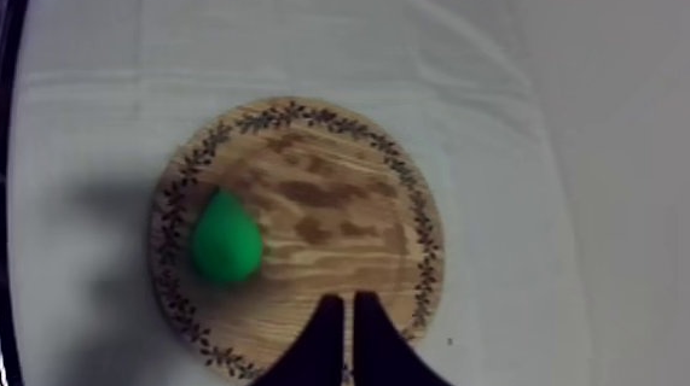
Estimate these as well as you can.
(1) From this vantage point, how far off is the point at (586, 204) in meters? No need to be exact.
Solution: 0.59 m
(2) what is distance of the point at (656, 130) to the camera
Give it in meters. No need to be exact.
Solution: 0.50 m
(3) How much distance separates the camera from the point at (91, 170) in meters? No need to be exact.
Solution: 0.38 m
